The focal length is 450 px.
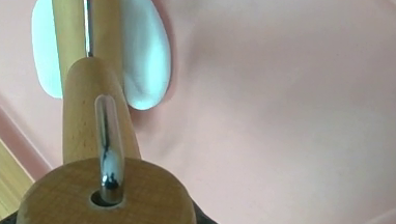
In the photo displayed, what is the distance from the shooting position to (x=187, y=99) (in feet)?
0.737

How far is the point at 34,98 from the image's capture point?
0.900 feet

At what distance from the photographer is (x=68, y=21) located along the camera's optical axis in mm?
185

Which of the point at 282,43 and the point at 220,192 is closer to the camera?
the point at 282,43

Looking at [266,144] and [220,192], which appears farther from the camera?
[220,192]

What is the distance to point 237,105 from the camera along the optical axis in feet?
0.699

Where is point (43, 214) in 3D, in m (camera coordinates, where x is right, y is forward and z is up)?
(-0.026, 0.072, -0.017)

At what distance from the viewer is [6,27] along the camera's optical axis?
0.868ft

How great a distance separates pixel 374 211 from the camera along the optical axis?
0.201m

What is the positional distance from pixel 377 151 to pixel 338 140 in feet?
0.051

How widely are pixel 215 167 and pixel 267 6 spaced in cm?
8.3

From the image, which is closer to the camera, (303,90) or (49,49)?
(303,90)

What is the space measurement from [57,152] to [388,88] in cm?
19.4

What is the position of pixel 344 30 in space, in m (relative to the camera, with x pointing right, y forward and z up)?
(0.056, 0.183, 0.031)

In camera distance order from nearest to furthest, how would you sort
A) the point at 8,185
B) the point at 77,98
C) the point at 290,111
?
1. the point at 77,98
2. the point at 290,111
3. the point at 8,185

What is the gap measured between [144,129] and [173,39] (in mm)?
53

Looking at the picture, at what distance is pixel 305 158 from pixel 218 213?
5.8 cm

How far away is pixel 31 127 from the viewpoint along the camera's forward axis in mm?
285

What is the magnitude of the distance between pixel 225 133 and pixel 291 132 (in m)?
0.032

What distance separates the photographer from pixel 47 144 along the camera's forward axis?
284mm

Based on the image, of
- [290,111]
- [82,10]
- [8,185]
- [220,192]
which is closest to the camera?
[82,10]

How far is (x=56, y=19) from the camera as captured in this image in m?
0.190

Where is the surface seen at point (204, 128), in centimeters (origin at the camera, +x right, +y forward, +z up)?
(0.3, 22.5, -0.8)
